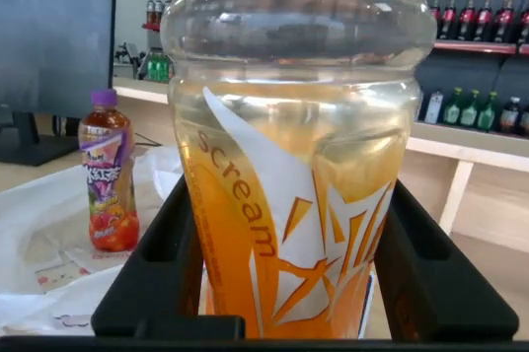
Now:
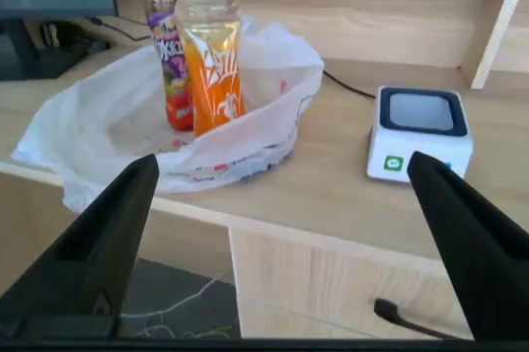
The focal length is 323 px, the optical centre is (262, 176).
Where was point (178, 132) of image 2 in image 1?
[98, 251]
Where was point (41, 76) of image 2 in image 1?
[25, 162]
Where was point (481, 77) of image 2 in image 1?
hidden
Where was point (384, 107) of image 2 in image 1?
hidden
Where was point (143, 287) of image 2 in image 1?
out of view
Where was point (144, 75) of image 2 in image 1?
[83, 188]
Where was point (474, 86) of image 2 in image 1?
hidden
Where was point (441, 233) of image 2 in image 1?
on the gripper
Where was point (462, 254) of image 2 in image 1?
on the gripper
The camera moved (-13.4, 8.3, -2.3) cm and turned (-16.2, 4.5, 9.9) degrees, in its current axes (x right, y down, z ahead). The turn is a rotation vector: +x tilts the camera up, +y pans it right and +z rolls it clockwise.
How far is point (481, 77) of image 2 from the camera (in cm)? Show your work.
Same point in image 1: hidden, so can't triangulate
Depth by eye: about 54.9 cm
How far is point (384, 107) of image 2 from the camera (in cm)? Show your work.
Same point in image 1: hidden, so can't triangulate
Depth by eye: about 36.6 cm
